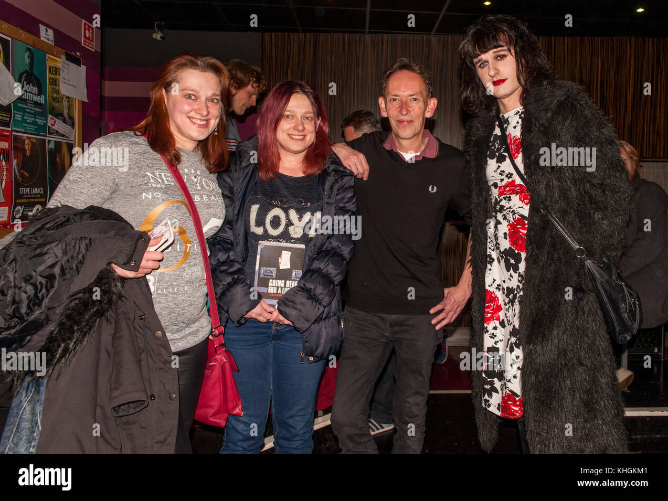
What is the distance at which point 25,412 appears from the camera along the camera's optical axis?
1.18 m

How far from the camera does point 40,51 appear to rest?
2.28 metres

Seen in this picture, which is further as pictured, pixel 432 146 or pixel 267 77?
pixel 267 77

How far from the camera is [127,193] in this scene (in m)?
1.47

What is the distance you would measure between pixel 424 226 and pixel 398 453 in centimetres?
103

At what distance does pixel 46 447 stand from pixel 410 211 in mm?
1563

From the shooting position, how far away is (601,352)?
1558 millimetres

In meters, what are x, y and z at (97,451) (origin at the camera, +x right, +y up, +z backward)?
(-0.64, -0.54, -1.18)

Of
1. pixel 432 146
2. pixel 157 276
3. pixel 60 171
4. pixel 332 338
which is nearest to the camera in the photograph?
pixel 157 276

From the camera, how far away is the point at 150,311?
1366 mm

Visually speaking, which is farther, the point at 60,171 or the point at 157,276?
the point at 60,171

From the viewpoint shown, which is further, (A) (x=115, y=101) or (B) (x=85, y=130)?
(A) (x=115, y=101)

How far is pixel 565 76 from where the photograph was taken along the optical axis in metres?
5.22

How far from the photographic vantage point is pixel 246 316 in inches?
67.2

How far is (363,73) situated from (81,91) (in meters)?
3.39

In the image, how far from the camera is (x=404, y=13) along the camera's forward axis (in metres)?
4.62

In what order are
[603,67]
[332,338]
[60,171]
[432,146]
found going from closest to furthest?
[332,338] → [432,146] → [60,171] → [603,67]

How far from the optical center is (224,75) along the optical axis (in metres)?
1.76

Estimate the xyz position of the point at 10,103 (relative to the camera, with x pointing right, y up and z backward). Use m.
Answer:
(-1.54, 0.70, -2.10)

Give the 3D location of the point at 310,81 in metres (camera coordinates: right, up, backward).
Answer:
(-0.28, 2.03, -5.27)

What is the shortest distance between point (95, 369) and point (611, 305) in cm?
162

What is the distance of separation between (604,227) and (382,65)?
4286 mm

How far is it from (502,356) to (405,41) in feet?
14.8
